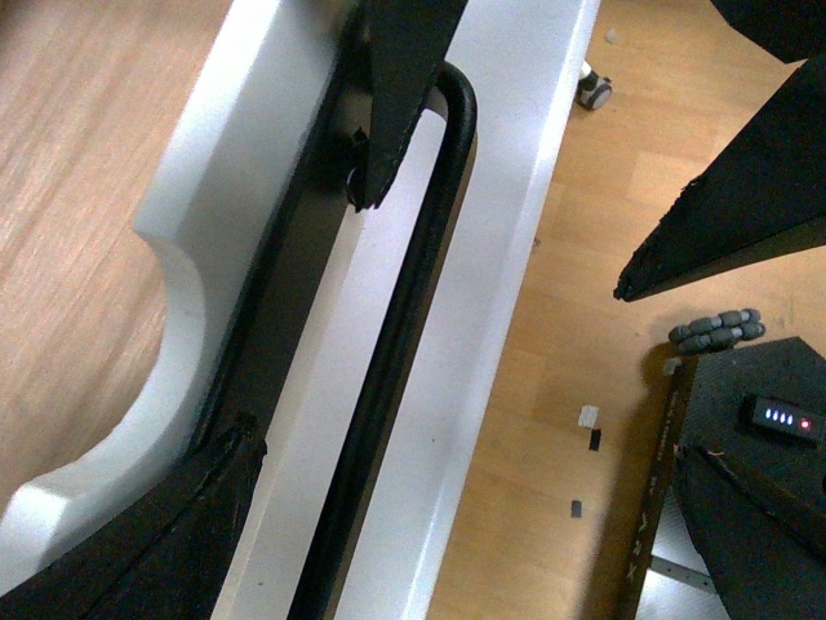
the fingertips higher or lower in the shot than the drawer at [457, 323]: Lower
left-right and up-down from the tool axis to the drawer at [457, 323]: Right 1.5 cm, down 7.2 cm
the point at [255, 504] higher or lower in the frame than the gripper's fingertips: Lower
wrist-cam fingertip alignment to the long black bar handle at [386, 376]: Left 1.4 cm, up 0.6 cm
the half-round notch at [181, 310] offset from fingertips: Left 5.0 cm, up 2.5 cm, forward 0.2 cm
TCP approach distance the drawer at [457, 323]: 16.0 cm
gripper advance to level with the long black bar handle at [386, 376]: 0.8 cm
